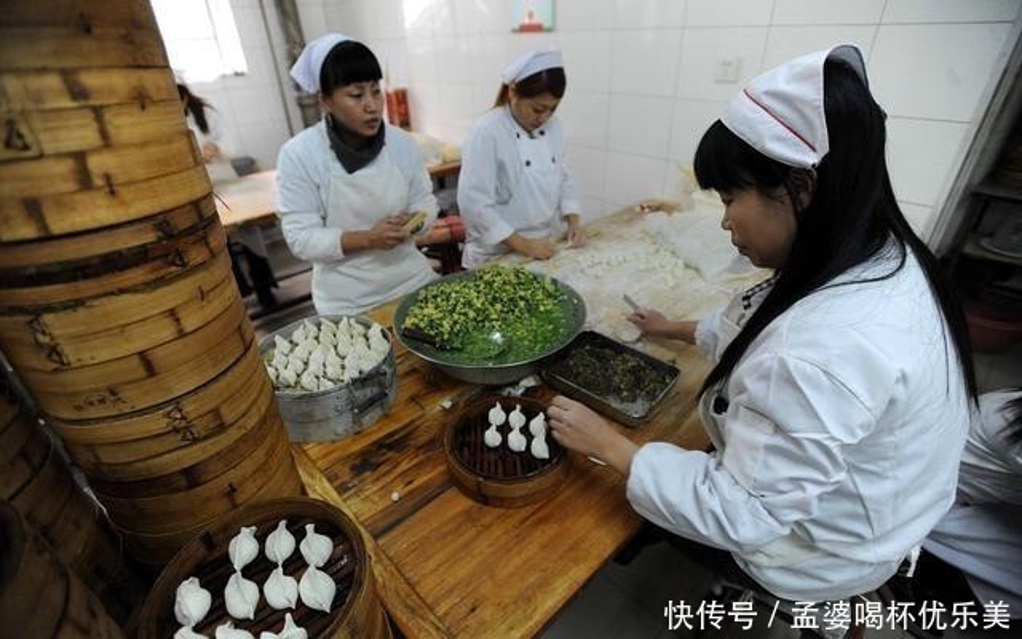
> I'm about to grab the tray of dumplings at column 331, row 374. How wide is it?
24.8 centimetres
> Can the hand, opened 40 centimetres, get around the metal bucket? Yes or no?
yes
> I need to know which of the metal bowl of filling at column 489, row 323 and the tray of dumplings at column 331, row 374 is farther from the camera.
the metal bowl of filling
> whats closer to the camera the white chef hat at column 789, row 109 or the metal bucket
the white chef hat
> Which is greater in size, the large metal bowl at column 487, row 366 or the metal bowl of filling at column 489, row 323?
the metal bowl of filling
